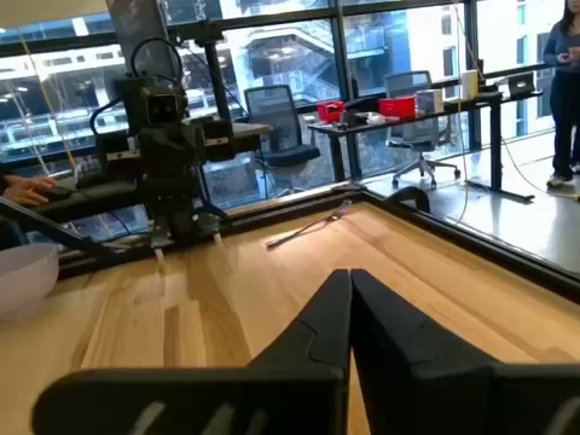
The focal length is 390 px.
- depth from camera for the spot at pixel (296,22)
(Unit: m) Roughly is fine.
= 3.70
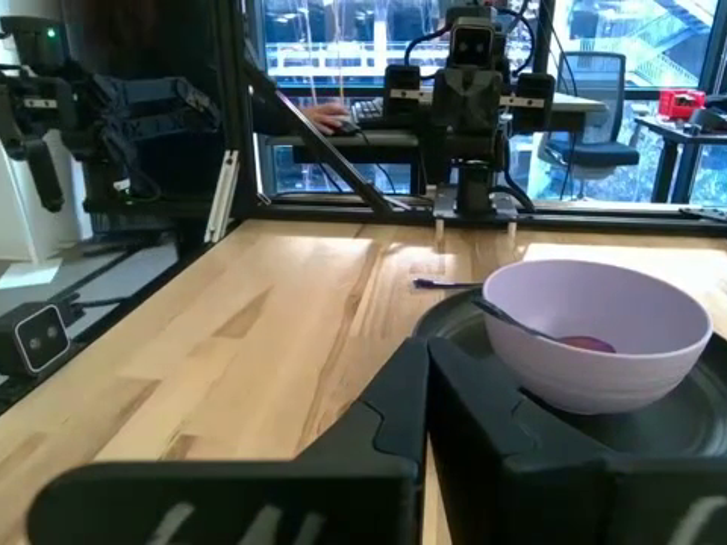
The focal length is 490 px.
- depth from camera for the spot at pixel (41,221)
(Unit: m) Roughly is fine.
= 3.07
